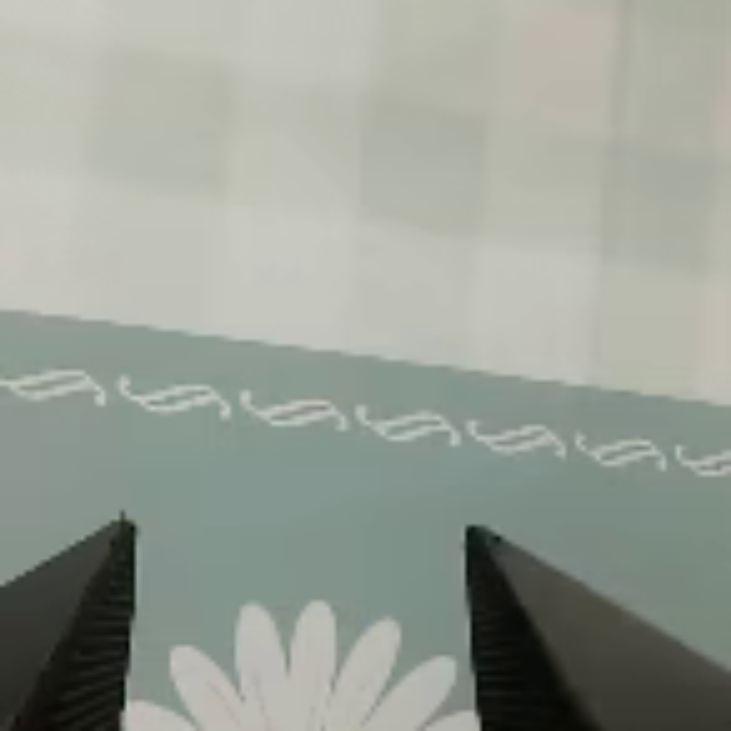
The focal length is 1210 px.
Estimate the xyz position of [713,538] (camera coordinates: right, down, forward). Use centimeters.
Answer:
(10.9, 5.4, 37.9)

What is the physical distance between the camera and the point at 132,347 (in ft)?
1.089

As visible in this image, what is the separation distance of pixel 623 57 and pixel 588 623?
31.4cm

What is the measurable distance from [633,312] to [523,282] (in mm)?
38

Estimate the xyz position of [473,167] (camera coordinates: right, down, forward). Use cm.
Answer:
(3.2, -5.9, 36.4)

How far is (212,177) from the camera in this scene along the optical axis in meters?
0.341

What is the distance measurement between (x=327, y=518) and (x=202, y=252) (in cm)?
8.4

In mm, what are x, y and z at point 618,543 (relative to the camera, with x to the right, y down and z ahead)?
(77, 54, 370)

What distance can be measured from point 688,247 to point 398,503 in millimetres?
124

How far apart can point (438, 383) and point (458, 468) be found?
2.6 cm

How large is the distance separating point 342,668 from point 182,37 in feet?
0.609

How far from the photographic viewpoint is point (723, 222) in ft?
1.268

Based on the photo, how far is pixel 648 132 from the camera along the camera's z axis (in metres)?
0.381

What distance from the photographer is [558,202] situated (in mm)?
371

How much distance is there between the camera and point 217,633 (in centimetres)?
33.4

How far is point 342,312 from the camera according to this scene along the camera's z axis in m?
0.350

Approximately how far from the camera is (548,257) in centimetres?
36.9

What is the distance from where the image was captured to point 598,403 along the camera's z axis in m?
0.371
